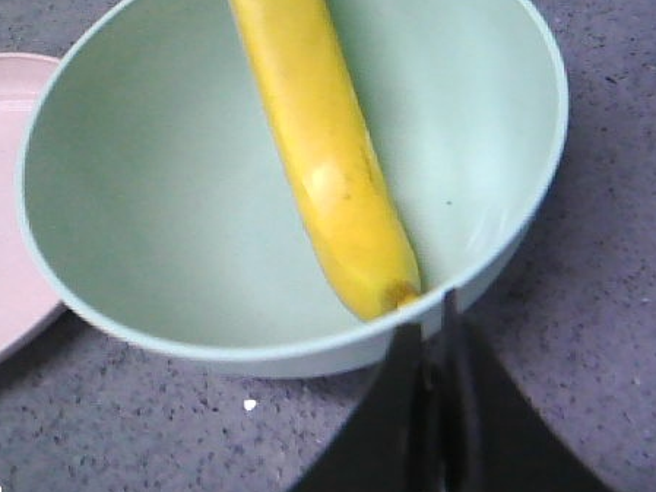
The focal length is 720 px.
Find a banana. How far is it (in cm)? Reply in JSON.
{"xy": [352, 225], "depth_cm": 27.8}
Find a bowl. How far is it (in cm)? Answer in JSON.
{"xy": [161, 225], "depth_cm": 30.9}
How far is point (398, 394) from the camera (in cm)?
8.9
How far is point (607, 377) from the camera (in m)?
0.289
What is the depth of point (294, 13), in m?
0.291
